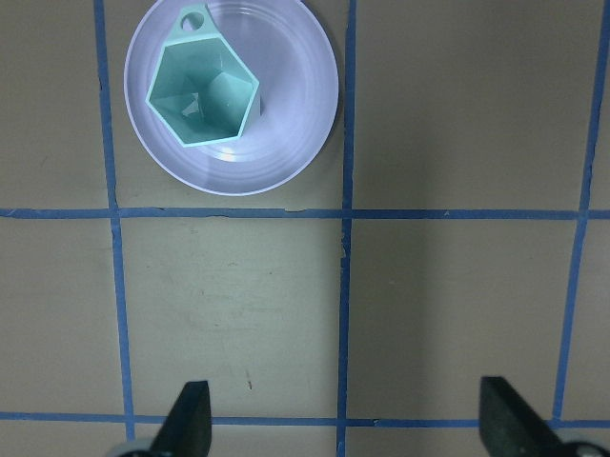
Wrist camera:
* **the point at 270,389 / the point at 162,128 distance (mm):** 303
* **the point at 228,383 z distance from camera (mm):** 495
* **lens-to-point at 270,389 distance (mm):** 495
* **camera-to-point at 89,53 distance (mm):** 431
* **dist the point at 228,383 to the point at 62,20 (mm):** 409
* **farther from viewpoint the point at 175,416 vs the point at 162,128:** point at 162,128
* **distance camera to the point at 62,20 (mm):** 425
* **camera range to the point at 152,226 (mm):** 463
